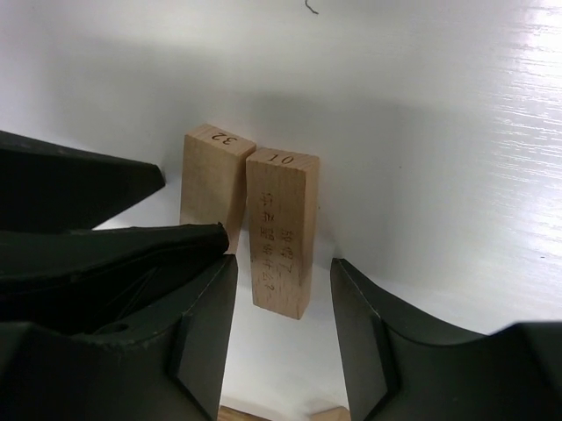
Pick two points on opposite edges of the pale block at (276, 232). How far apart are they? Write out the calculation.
Real span ≈ 2.6 cm
Edge pixels: (249, 231), (313, 235)
Apparent span = sqrt((313 - 249)^2 + (235 - 231)^2) = 64 px
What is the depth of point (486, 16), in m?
0.090
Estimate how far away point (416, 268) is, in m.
0.134
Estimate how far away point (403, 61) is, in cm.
10.3
